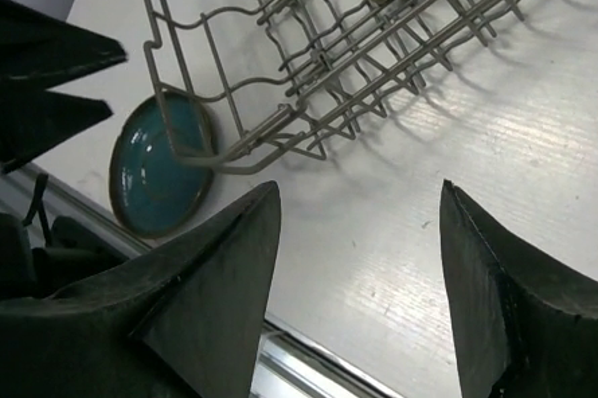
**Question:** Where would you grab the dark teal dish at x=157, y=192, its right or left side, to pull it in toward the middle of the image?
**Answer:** right

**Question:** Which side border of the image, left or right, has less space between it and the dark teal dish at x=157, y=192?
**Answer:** left

